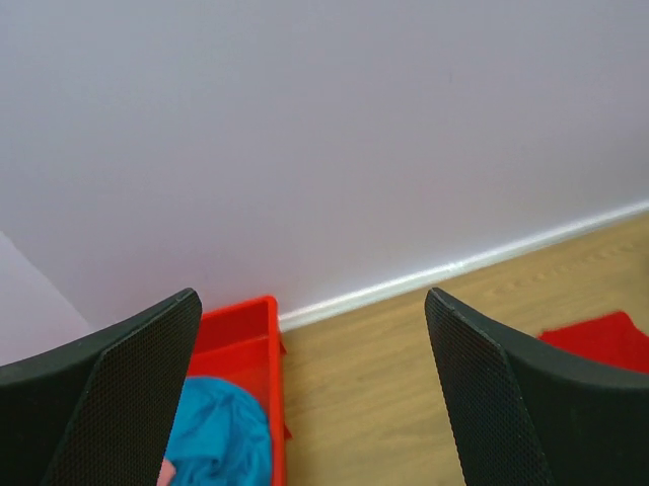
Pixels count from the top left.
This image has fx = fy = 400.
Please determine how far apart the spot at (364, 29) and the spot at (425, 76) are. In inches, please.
4.0 in.
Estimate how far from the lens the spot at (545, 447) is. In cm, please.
6.9 cm.
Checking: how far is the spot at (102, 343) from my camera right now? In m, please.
0.092 m.
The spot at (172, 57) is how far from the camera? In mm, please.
466 mm.
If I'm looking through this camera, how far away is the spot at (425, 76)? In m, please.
0.524 m.
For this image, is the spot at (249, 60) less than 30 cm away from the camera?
No.
